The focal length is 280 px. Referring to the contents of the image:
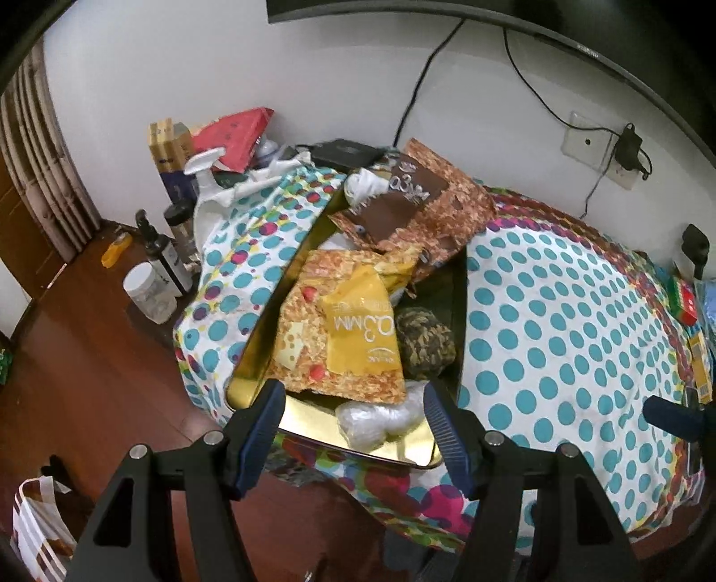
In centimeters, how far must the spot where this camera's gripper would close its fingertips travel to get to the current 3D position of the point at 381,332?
6.0

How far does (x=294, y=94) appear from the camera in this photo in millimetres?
443

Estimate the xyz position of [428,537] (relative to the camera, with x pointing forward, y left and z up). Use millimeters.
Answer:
(203, -78, -236)

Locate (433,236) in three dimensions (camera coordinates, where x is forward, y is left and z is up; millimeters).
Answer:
(243, -75, 67)

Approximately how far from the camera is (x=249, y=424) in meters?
0.081

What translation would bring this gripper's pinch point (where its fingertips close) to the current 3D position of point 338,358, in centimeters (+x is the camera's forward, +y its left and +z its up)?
(7.1, 1.0, -0.3)

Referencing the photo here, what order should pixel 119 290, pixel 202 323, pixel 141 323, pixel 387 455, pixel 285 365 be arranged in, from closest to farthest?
pixel 387 455
pixel 285 365
pixel 202 323
pixel 141 323
pixel 119 290

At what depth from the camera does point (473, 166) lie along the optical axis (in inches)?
17.23

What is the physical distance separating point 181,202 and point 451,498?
0.640m

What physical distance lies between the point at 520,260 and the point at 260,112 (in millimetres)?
579

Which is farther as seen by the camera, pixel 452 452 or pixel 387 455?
pixel 387 455

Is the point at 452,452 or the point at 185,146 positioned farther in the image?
the point at 185,146

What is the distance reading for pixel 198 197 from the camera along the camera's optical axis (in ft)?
1.460

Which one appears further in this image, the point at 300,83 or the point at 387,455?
the point at 300,83

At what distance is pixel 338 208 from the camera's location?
32.5 cm

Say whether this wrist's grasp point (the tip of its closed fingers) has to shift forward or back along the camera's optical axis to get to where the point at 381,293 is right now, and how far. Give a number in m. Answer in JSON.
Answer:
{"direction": "forward", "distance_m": 0.061}

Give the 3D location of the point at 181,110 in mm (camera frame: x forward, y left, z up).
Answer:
(534, 510, 588)

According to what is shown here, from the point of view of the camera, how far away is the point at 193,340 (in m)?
0.259

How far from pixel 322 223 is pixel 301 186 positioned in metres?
0.174

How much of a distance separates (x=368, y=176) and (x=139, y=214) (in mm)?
377

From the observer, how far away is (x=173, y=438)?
2.372 feet

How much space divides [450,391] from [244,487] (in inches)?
6.12

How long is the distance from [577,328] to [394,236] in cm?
25.3

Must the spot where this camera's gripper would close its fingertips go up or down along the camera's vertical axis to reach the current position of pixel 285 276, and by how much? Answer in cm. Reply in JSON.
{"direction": "up", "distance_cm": 6.3}

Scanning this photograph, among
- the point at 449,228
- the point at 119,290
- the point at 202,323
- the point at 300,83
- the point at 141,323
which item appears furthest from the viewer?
the point at 119,290

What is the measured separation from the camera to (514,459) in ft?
0.198

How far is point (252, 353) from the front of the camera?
0.198 meters
